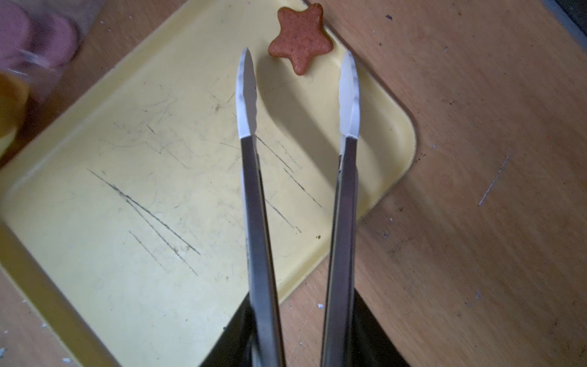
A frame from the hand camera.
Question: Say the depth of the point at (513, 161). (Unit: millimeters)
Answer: 180 mm

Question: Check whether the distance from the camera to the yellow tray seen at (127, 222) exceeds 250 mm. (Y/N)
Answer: N

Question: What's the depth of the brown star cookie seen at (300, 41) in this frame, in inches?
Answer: 6.6 in

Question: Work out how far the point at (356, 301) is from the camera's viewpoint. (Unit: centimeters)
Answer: 8.3 cm

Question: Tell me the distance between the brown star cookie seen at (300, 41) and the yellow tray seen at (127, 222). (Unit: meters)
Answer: 0.199 m

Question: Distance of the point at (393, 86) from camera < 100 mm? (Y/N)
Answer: N

